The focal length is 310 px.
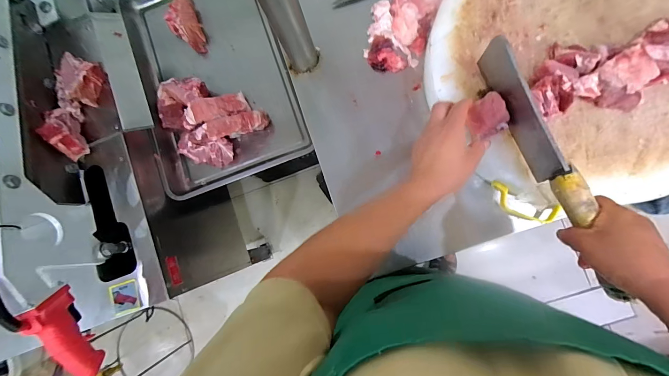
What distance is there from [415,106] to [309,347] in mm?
456

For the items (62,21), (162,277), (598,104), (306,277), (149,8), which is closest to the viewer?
(306,277)

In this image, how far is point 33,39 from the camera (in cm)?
67.7

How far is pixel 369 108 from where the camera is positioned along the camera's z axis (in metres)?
0.559

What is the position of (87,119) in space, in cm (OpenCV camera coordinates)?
(-54.9, -15.2, 68.1)

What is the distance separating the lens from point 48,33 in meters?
0.724

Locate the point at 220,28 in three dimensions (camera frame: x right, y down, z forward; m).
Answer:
(-0.307, -0.429, 0.826)

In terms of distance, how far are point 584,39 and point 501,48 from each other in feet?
0.681

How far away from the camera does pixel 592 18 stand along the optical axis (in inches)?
18.90

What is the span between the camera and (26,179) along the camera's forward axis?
1.764 ft

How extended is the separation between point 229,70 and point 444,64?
58.9cm

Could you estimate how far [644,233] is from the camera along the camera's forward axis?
31.3cm

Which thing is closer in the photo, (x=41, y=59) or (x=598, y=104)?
(x=598, y=104)

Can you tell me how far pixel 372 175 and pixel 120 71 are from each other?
0.626 m

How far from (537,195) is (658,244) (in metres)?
0.129

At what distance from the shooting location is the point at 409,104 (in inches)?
21.66

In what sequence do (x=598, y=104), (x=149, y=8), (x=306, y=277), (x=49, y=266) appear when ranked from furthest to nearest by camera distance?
1. (x=149, y=8)
2. (x=49, y=266)
3. (x=598, y=104)
4. (x=306, y=277)

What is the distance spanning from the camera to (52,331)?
0.508m

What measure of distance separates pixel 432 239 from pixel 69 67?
81.2cm

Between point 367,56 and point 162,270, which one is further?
point 162,270

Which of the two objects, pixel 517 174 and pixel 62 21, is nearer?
pixel 517 174

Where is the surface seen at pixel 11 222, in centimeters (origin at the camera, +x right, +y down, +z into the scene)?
(-52.2, 5.6, 49.7)

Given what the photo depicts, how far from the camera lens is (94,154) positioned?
26.47 inches
